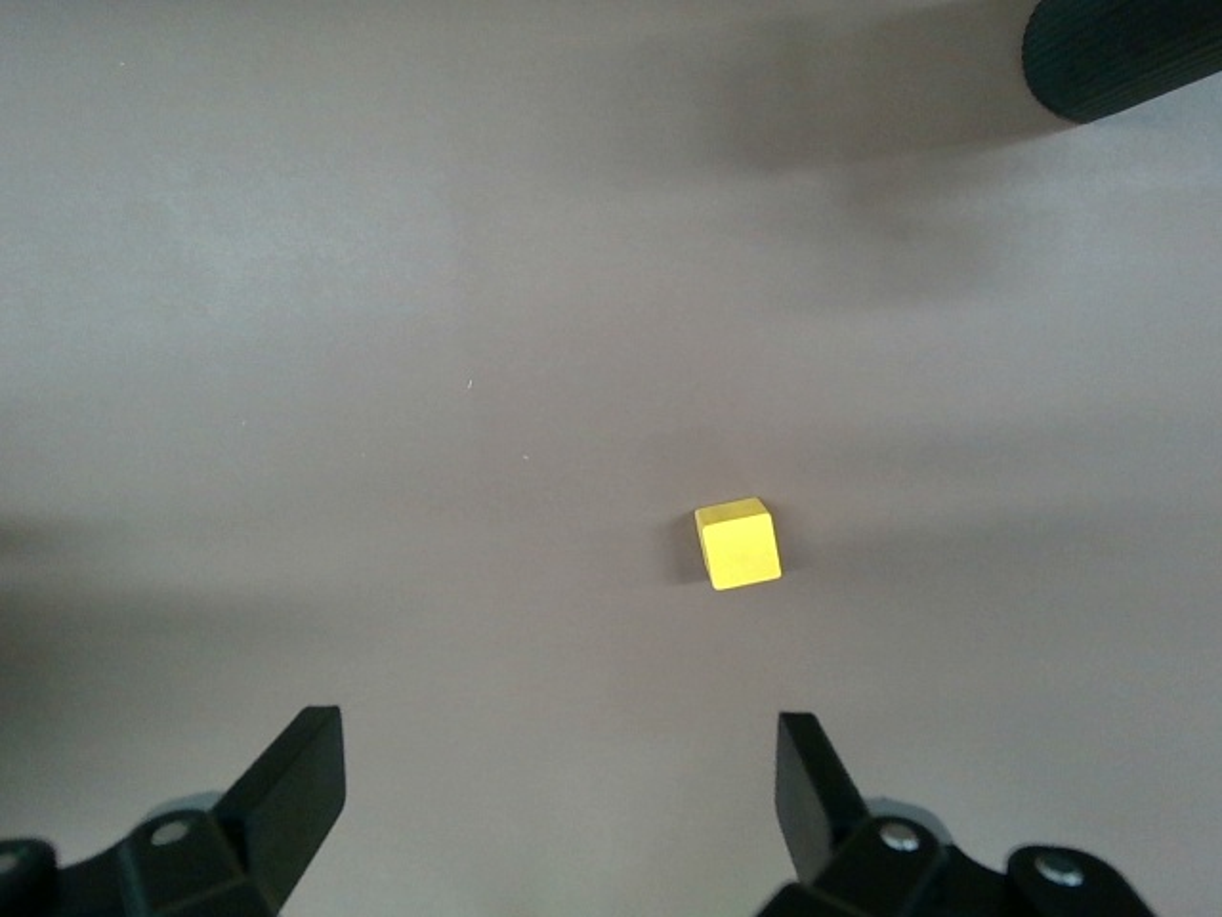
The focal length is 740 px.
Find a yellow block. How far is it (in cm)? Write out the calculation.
Position in the image: (736, 530)
Opposite edges: (730, 504), (747, 584)
Size in pixels = √((747 − 730)² + (584 − 504)²) = 82 px
True size ≈ 5.9 cm
Distance = focal length × true size ÷ size in pixels = 740 × 5.9 ÷ 82 = 53.2 cm
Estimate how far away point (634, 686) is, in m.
0.60
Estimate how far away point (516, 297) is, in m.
0.53
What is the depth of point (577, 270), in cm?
53.0
